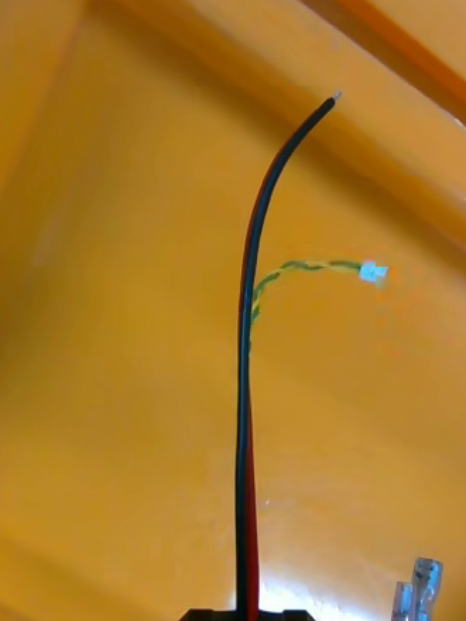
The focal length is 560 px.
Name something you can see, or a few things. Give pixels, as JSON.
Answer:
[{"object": "twisted yellow-green cable", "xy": [294, 268]}]

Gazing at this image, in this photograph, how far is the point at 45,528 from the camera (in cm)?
26.0

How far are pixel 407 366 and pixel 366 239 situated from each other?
0.179 feet

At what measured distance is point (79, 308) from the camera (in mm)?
230

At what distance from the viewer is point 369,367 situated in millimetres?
225

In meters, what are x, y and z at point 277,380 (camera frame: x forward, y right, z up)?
(0.230, 0.019, -0.029)

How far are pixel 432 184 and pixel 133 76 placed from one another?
117mm

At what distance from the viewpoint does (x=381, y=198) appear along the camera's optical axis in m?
0.208

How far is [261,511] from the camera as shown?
24.7 cm

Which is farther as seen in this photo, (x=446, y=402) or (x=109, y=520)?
(x=109, y=520)

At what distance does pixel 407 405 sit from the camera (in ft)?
0.748

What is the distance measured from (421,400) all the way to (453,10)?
144 millimetres

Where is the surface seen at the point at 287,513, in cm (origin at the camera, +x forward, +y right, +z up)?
(24.6, 2.5, -9.2)

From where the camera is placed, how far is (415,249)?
0.212 metres

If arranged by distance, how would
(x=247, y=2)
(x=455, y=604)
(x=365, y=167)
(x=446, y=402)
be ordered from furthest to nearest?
(x=455, y=604)
(x=446, y=402)
(x=365, y=167)
(x=247, y=2)

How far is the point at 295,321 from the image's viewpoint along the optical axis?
22.3 cm

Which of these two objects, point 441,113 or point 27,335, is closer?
point 441,113

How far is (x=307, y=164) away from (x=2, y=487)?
19.7cm
